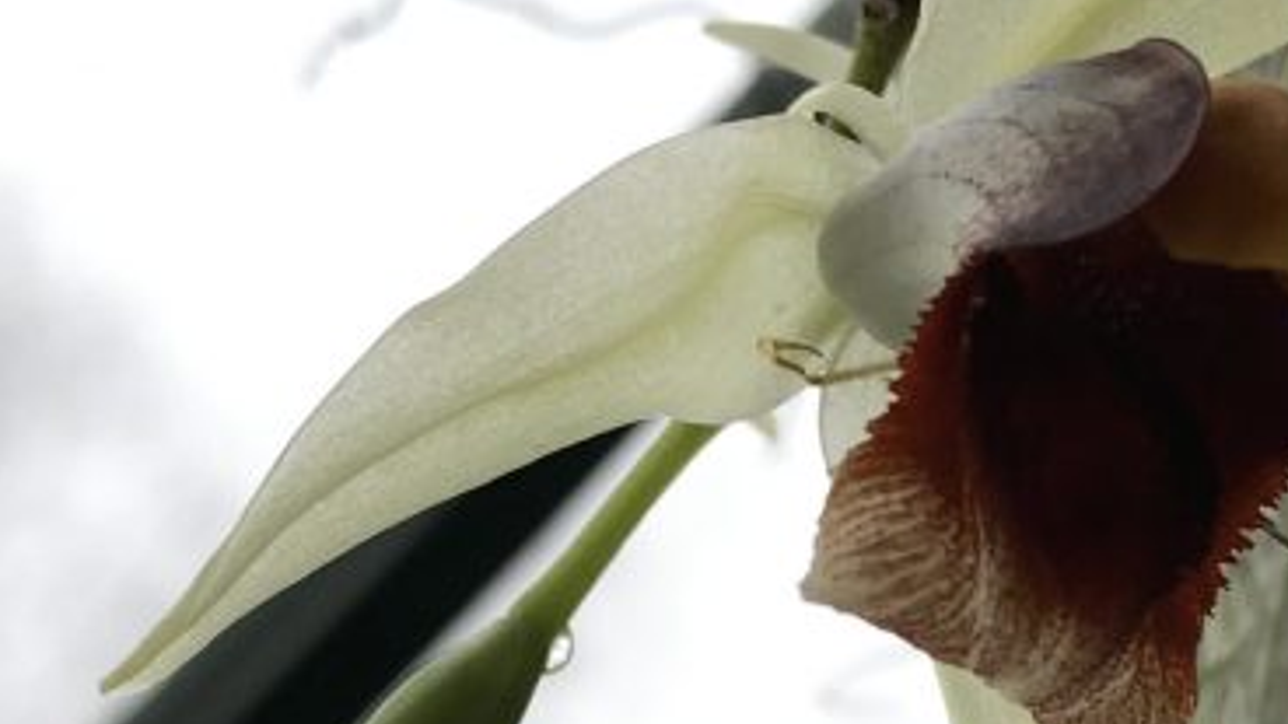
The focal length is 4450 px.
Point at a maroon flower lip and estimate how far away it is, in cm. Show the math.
Position in the image: (1107, 393)
Edge pixels: (1009, 694), (1202, 68)
Apparent size = sqrt((1202 - 1009)^2 + (694 - 68)^2) = 655 px
Physical size: about 2.8 cm
Distance = focal length * physical size / apparent size = 4450 * 2.8 / 655 = 19.0 cm
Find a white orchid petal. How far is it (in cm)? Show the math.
Position in the image: (554, 355)
Edge pixels: (110, 687), (862, 155)
Apparent size = sqrt((862 - 110)^2 + (687 - 155)^2) = 921 px
Physical size: about 4.1 cm
Distance = focal length * physical size / apparent size = 4450 * 4.1 / 921 = 19.8 cm
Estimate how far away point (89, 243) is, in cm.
41.3
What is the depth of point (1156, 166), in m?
0.18
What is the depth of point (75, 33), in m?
0.41
